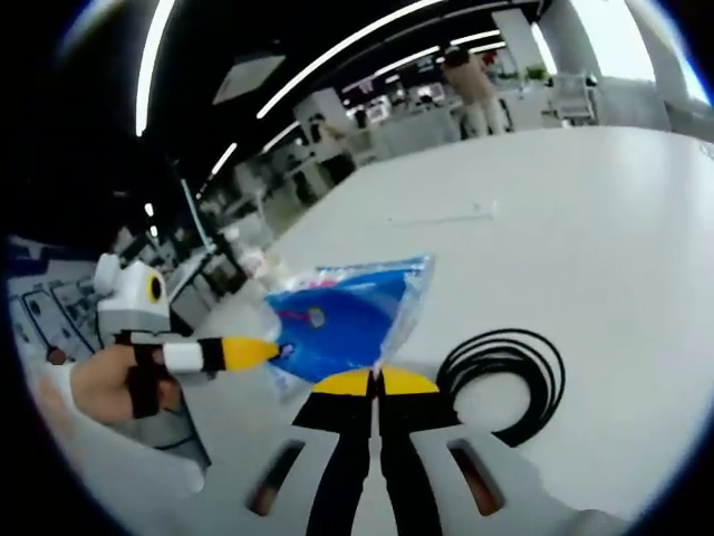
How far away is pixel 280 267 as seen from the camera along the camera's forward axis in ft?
1.373

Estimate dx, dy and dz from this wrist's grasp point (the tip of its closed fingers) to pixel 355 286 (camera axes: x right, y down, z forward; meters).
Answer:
(-0.020, -0.040, 0.020)

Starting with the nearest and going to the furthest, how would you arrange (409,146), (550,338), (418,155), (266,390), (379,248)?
(550,338), (266,390), (379,248), (418,155), (409,146)

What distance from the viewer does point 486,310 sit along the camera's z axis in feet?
0.788

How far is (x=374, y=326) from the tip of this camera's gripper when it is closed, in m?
0.021

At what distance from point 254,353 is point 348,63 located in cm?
496.4

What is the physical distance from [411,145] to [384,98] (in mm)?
2718

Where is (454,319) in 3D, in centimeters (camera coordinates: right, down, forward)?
(9.7, 6.7, 25.3)

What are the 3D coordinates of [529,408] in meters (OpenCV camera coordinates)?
(0.132, 0.121, 0.133)

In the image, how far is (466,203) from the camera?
43.8 cm

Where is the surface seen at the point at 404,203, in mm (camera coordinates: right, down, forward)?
(86, -142, 568)

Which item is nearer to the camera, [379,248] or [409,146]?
[379,248]

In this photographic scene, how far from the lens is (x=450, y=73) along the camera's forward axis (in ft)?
6.043

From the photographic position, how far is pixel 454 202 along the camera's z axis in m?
0.462

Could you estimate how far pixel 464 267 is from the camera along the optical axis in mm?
310

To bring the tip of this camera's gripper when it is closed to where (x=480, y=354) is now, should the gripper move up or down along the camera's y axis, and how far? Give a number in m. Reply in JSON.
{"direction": "down", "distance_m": 0.032}

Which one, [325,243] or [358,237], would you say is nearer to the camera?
[358,237]

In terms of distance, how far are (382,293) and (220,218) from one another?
17.596ft

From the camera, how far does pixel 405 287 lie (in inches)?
4.91

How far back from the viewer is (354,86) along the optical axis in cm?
292.8

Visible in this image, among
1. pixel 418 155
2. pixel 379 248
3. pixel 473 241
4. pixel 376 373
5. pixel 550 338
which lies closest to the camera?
pixel 376 373

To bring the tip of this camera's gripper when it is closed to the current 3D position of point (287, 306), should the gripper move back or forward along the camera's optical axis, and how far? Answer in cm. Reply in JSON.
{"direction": "forward", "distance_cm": 4.7}

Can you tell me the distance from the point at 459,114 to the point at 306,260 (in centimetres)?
282.7

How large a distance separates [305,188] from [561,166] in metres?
4.753

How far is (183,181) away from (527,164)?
98.5 centimetres

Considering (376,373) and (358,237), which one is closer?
(376,373)

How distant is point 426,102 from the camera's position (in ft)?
8.140
